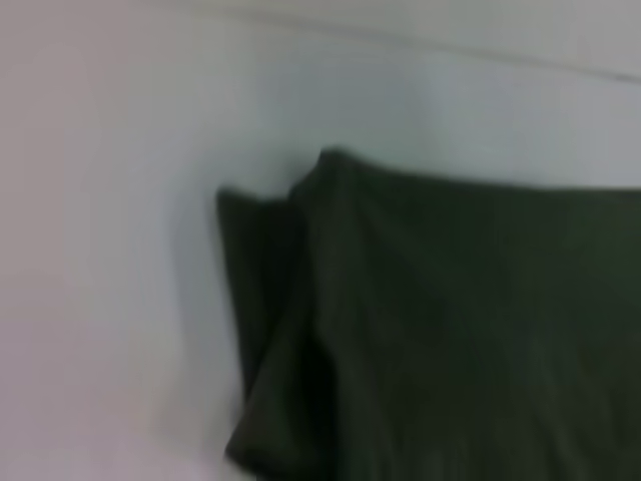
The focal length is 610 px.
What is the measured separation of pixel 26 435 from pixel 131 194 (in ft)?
0.35

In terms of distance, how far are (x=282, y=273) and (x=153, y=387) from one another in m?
0.07

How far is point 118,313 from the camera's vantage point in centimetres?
24.8

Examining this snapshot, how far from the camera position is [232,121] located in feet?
1.01

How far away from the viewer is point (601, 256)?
37.6 centimetres

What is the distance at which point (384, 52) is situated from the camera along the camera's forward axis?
376mm

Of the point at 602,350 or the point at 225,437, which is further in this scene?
the point at 602,350

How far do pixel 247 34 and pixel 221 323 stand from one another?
16.5cm

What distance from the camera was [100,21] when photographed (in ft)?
0.98

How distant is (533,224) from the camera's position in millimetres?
360

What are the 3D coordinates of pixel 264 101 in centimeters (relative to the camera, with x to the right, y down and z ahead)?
(-2.6, -7.5, 32.2)

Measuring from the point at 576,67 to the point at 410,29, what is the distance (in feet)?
0.48

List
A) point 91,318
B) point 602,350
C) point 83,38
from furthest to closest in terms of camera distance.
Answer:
point 602,350 → point 83,38 → point 91,318

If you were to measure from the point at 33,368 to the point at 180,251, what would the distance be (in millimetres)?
75

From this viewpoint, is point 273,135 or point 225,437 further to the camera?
point 273,135

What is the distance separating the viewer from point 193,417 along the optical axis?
24.5cm

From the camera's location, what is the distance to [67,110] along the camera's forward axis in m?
0.27

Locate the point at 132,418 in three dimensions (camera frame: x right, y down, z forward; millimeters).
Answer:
(-70, 67, 236)

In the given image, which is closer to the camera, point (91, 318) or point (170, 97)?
point (91, 318)

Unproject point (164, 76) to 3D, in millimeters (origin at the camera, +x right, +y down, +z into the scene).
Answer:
(-74, -83, 302)

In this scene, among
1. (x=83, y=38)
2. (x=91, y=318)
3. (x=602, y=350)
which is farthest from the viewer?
(x=602, y=350)

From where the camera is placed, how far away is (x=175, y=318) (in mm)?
258

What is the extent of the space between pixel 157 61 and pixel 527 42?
10.83 inches
